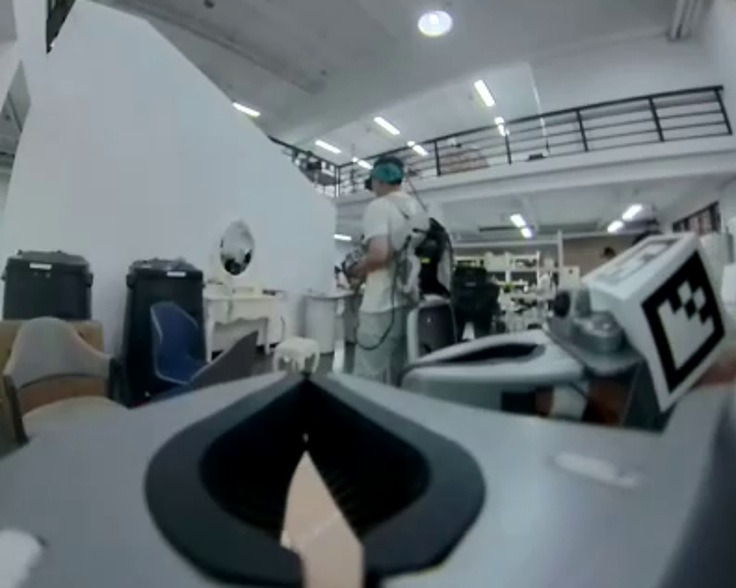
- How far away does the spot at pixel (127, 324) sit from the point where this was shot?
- 4.9 ft
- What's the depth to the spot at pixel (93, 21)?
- 3.2 ft
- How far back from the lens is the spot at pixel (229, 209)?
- 8.7 ft
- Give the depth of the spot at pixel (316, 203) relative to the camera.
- 12.6 ft
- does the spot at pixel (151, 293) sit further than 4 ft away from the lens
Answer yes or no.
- yes
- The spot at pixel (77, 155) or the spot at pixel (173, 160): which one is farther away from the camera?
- the spot at pixel (173, 160)
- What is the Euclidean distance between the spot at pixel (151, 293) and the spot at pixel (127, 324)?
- 1.0 ft
